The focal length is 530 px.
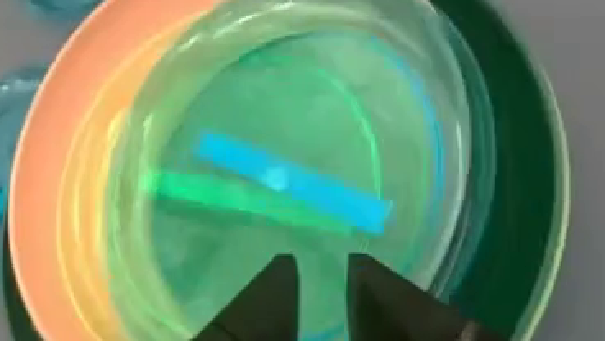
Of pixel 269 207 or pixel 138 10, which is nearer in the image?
pixel 269 207

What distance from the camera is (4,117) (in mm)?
372

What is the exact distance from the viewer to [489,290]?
0.176m

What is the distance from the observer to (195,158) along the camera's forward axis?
232 mm

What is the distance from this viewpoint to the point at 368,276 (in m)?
0.094

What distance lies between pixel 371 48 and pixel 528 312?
11.1 centimetres

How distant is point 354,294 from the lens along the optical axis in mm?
96

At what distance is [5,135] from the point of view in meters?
0.363

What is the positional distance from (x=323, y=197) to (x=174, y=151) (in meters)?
0.076

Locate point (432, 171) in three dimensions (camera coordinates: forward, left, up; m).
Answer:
(0.184, -0.044, 0.000)

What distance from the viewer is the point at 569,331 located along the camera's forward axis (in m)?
0.203

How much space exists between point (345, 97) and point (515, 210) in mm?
76

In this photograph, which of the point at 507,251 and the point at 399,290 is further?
the point at 507,251

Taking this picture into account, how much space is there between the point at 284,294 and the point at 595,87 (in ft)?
0.680

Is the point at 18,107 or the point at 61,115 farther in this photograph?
the point at 18,107

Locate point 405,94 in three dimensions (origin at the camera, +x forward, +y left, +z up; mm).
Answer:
(200, -38, 28)

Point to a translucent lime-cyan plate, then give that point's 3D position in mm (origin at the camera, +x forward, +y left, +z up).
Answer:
(282, 166), at (216, 8, 2)

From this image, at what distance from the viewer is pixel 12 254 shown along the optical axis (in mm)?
223
